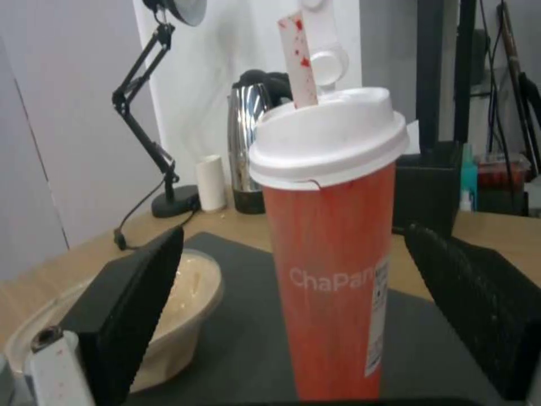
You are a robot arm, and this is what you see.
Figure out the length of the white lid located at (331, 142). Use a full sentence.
The maximum extent of the white lid located at (331, 142) is roughly 7.9 centimetres.
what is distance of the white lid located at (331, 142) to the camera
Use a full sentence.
The white lid located at (331, 142) lies at roughly 11.7 centimetres from the camera.
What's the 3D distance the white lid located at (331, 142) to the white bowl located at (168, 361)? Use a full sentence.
The segment joining the white lid located at (331, 142) and the white bowl located at (168, 361) has a length of 23.2 centimetres.
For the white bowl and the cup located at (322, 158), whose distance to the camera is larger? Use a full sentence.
Between the white bowl and the cup located at (322, 158), the more distant from the lens is the white bowl.
